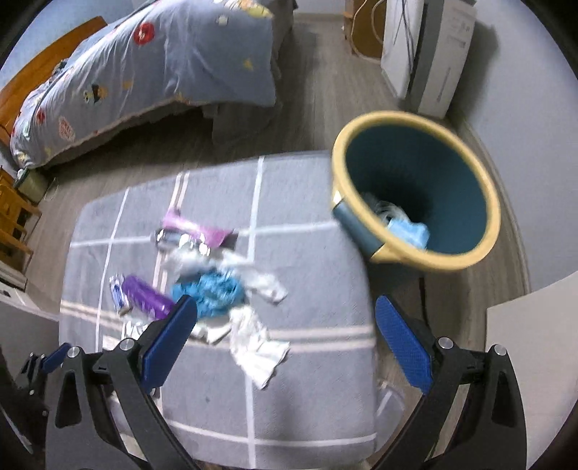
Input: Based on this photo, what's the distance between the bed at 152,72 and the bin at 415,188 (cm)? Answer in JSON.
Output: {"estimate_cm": 71.9}
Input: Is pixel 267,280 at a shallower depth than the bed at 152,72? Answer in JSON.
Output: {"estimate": true}
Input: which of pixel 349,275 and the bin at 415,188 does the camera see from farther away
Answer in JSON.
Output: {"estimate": "bin at 415,188"}
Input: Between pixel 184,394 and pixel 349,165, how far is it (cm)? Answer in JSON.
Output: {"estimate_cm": 36.9}
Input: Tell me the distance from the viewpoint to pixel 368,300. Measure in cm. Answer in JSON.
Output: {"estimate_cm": 21.3}
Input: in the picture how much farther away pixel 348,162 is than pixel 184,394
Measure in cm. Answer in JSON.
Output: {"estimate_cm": 10.4}
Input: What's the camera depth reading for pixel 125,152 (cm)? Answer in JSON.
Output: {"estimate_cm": 74.2}
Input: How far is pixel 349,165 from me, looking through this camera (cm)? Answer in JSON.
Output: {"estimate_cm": 30.2}
